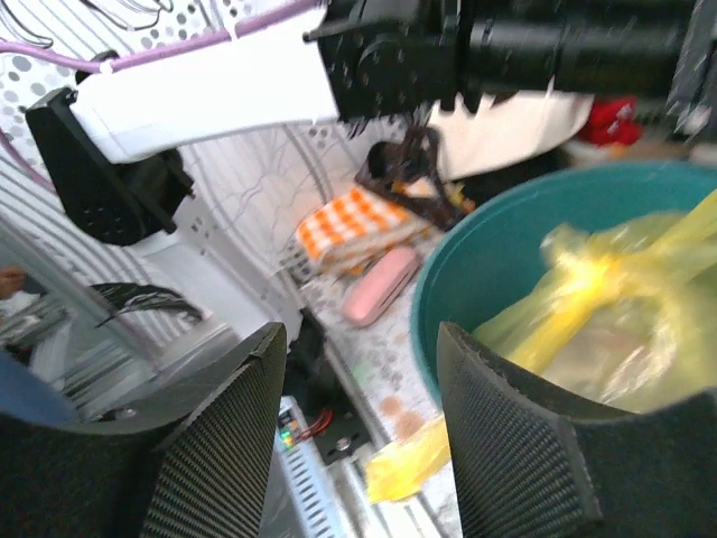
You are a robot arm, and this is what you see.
Input: Taking 3.5cm as the threshold, is pixel column 517, row 428 beyond it from the camera?
a: Yes
b: No
Output: a
Input: Which has the lower depth value, pixel column 33, row 341 or pixel column 352, row 152?
a: pixel column 33, row 341
b: pixel column 352, row 152
Output: b
Input: checking depth order, pixel column 177, row 303 or pixel column 220, row 435 nearer the camera?
a: pixel column 220, row 435
b: pixel column 177, row 303
Output: a
Input: How far does the camera sit from pixel column 426, row 232?
a: 152.6cm
b: 38.6cm
c: 76.7cm
Output: c
